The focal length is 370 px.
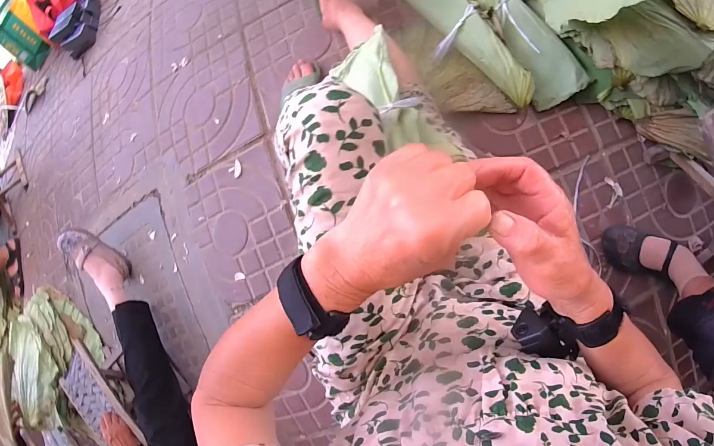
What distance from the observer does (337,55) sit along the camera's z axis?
0.731 meters

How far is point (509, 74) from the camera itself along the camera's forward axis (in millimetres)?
591

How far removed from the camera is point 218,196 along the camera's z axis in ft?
2.595

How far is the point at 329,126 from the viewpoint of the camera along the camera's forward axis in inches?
12.71

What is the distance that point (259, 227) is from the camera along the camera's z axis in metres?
0.765

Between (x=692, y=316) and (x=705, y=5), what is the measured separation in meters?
0.546

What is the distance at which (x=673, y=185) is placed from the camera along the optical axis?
56.6cm

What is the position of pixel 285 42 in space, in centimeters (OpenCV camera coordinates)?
(-18.6, -40.5, 76.8)

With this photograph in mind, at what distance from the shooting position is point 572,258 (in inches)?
8.62

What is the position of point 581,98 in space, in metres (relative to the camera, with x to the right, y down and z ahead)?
(0.435, -0.253, 0.601)

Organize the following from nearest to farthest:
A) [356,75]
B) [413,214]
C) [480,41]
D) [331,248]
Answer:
[413,214] → [331,248] → [356,75] → [480,41]

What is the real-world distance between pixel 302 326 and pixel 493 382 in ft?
0.529

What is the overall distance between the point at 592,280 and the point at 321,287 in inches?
7.74

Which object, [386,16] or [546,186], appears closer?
[546,186]

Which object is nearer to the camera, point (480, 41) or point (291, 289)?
point (291, 289)

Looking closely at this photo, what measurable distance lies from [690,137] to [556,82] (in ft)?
1.021

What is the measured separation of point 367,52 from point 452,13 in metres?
0.242

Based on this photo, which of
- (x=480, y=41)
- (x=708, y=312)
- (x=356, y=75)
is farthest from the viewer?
(x=480, y=41)

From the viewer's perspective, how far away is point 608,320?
0.240 m

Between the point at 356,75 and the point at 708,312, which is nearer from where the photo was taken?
the point at 708,312

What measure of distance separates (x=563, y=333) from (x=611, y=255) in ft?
1.452

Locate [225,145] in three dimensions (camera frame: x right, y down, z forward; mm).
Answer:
(-305, -168, 788)

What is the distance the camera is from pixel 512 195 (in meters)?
0.251
